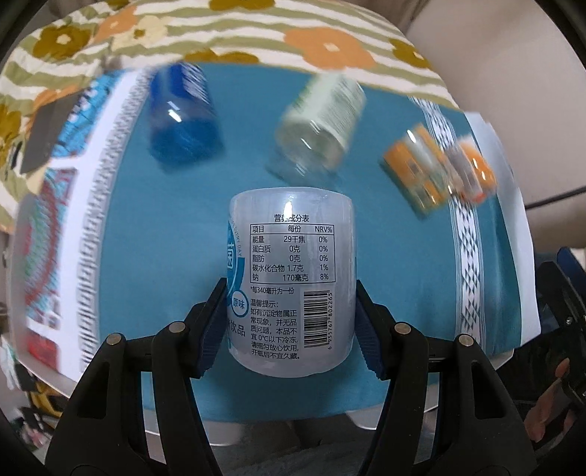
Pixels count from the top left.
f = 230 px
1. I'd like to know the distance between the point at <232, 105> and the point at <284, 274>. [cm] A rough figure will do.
Around 22 centimeters, point to point.
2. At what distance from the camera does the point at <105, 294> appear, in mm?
The point at <105, 294> sits about 155 millimeters away.
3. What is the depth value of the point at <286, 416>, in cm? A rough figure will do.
Roughly 16 centimeters.
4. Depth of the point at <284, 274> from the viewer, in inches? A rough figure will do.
The point at <284, 274> sits about 3 inches away.
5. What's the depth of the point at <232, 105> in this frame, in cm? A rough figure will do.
Looks like 22 centimeters.
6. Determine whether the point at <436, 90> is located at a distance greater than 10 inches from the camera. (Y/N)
Y.
